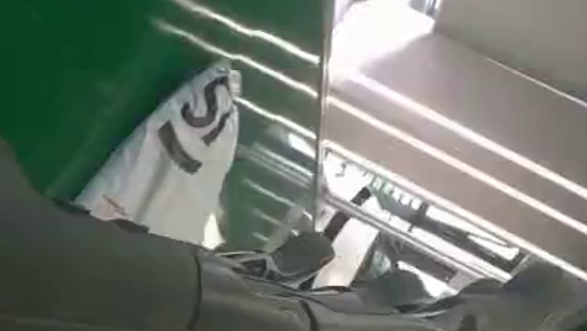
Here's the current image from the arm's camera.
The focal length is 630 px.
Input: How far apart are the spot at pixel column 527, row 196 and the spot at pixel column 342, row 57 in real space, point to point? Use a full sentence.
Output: The real-world distance between the spot at pixel column 527, row 196 and the spot at pixel column 342, row 57 is approximately 1616 millimeters.
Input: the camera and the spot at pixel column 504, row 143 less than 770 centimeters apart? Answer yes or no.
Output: yes
